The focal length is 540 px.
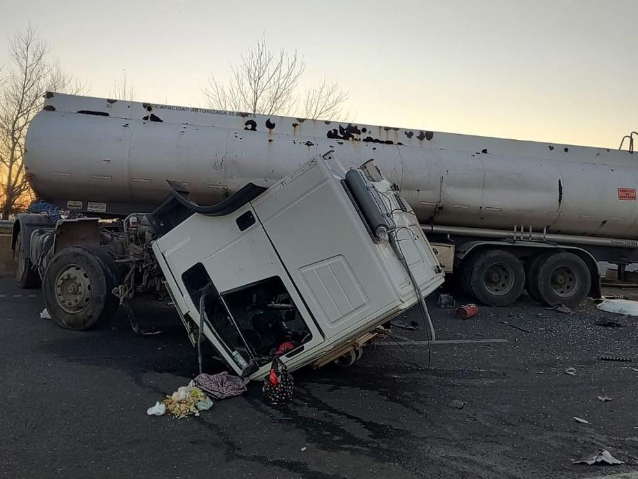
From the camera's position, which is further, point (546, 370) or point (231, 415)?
point (546, 370)

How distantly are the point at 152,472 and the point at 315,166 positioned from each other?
248 cm

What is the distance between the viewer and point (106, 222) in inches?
318

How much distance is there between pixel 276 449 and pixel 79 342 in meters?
3.44

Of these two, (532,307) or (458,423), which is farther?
(532,307)

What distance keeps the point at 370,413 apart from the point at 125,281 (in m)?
3.30

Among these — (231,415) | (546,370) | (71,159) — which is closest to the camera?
(231,415)

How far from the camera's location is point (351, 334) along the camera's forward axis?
13.8ft

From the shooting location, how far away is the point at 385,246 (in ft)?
14.2

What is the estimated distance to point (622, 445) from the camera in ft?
13.1

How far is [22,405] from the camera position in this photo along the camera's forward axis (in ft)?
13.7

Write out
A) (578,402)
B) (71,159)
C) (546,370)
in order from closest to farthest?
(578,402) < (546,370) < (71,159)

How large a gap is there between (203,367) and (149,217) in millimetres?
1614

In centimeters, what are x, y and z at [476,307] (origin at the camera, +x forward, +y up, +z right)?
(925, -117, 271)

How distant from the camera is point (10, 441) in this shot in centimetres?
356

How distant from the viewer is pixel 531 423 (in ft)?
14.4

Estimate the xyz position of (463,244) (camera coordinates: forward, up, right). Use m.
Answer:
(10.39, -0.09, 2.81)

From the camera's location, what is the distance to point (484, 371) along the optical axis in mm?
5867

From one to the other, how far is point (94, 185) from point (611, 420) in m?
8.17

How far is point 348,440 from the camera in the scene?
12.7ft

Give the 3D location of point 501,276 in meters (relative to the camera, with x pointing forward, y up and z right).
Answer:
(10.35, -0.71, 3.54)

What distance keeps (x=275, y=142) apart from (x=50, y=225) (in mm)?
3992
